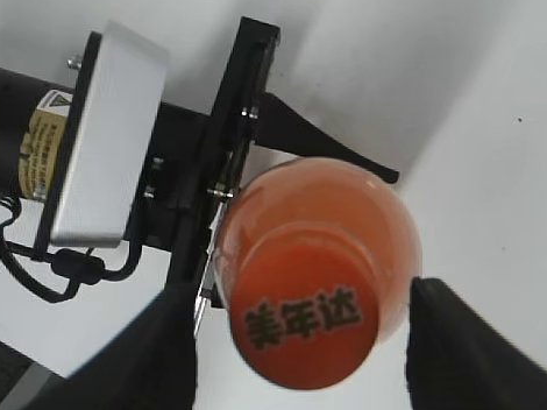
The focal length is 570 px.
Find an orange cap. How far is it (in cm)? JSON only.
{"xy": [304, 302], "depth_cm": 10.2}
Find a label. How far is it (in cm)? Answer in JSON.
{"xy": [41, 142], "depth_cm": 24.1}
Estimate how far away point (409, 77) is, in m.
0.33
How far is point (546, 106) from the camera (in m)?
0.33
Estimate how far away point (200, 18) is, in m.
0.34
